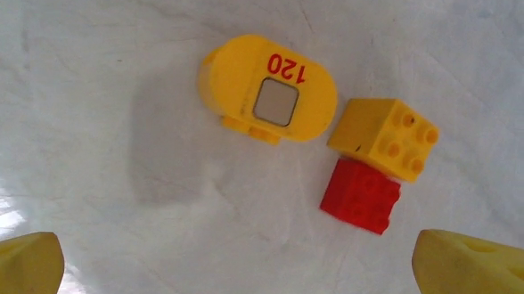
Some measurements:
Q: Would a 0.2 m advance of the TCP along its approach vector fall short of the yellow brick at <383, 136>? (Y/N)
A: N
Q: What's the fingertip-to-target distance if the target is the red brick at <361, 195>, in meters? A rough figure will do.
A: 0.11
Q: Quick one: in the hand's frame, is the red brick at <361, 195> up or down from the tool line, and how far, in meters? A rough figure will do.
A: down: 0.05
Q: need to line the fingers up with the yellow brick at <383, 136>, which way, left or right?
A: right
